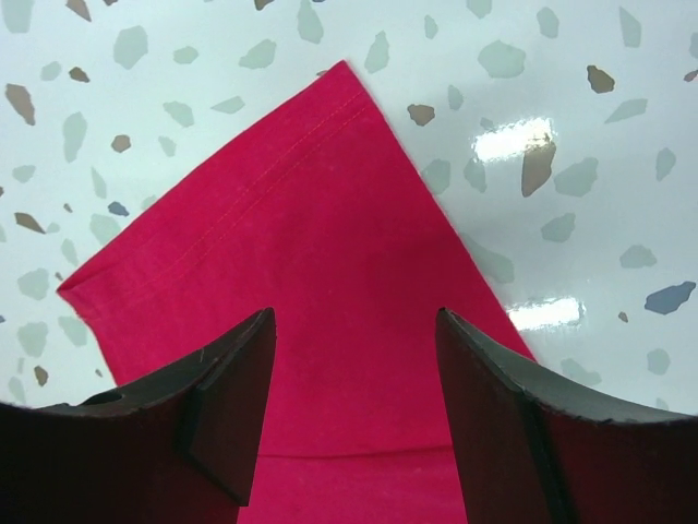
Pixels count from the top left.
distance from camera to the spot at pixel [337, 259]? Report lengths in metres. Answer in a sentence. The spot at pixel [337, 259] lies at roughly 0.195 m from the camera.
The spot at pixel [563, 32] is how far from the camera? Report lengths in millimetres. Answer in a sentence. From where the picture was taken, the spot at pixel [563, 32] is about 160 mm away.
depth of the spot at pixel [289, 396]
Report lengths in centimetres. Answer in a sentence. Relative to the camera, the spot at pixel [289, 396] sits at a depth of 21.6 cm.
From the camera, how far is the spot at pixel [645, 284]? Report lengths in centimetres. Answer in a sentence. From where the picture was taken, the spot at pixel [645, 284] is about 17.6 cm away.
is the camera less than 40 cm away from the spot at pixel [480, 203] yes
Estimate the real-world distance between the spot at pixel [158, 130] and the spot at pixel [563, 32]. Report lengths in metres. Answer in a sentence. The actual distance between the spot at pixel [158, 130] and the spot at pixel [563, 32] is close to 0.175 m.
